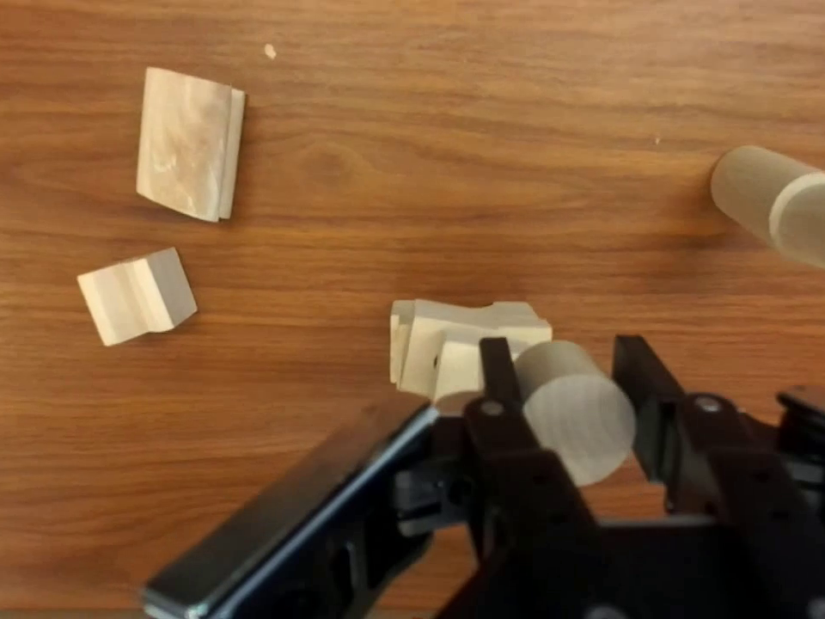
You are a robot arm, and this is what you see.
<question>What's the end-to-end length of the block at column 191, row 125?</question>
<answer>5.0 centimeters</answer>
